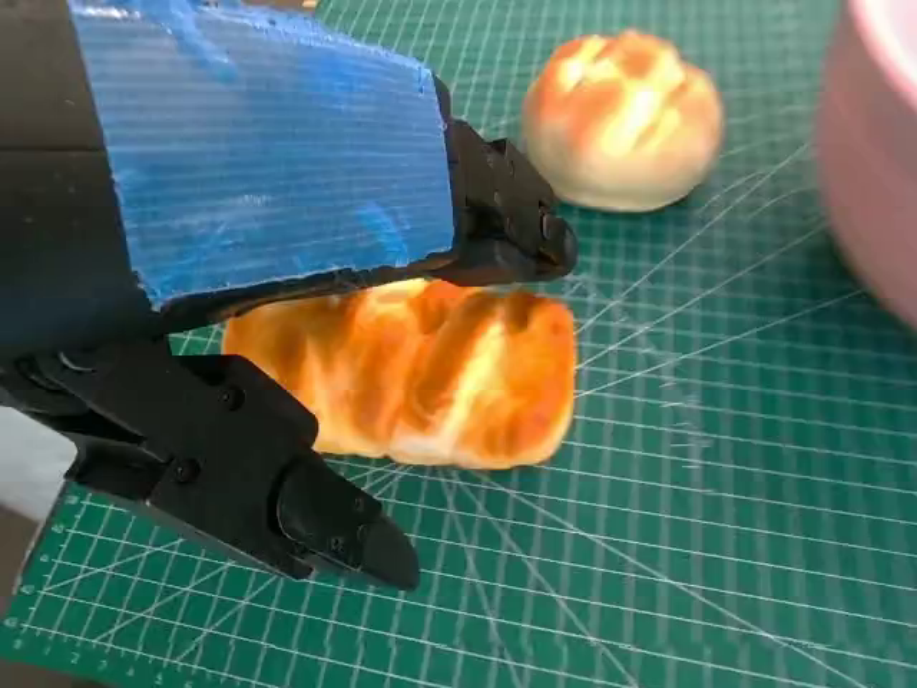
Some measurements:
Looking at the round bun, how wide is it? Report lengths in centimetres. Number only. 7.6
Which is the more faraway one, the round bun or the long golden bread loaf? round bun
